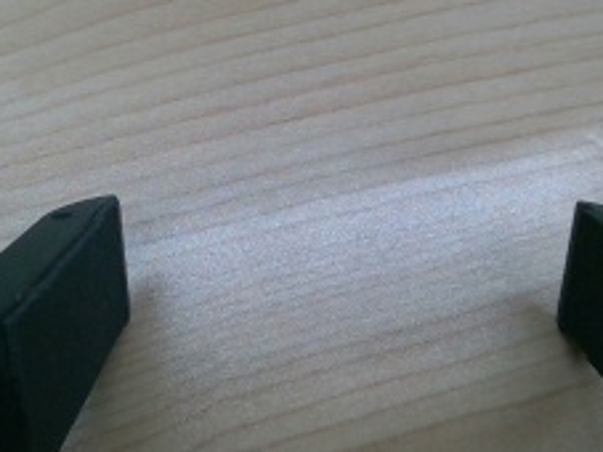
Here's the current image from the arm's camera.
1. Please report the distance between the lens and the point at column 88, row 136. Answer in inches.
around 4.7 in
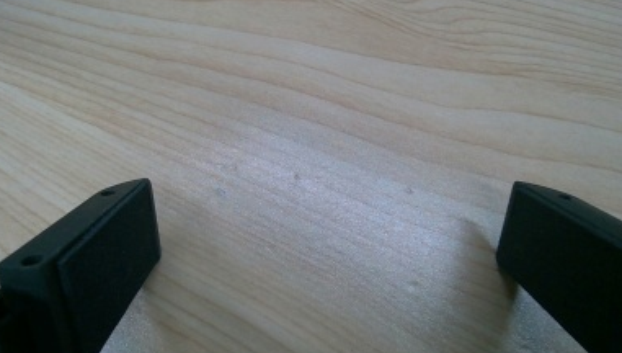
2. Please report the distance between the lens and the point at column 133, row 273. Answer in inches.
around 2.8 in
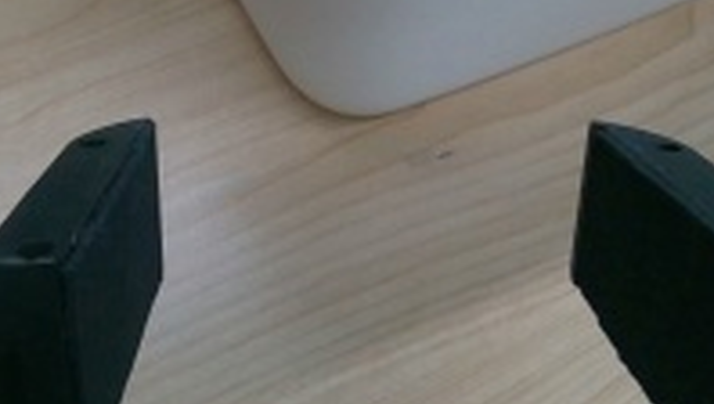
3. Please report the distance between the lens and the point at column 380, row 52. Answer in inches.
around 9.5 in
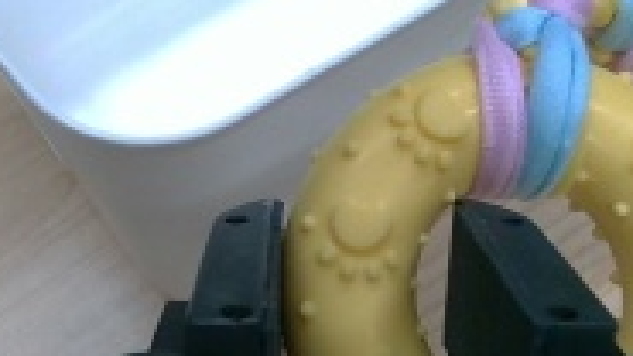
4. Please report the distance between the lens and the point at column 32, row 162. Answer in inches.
around 12.7 in
